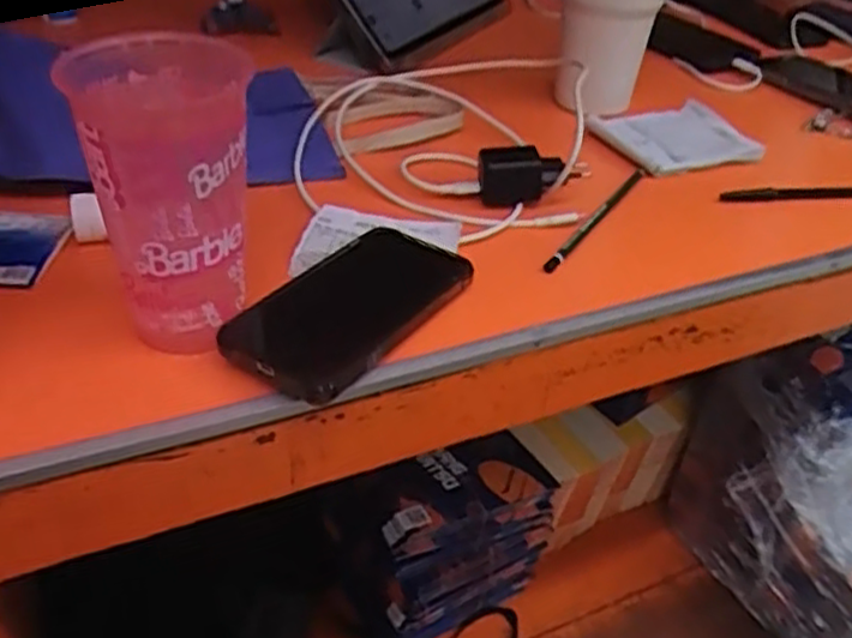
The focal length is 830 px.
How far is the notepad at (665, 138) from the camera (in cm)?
69.0
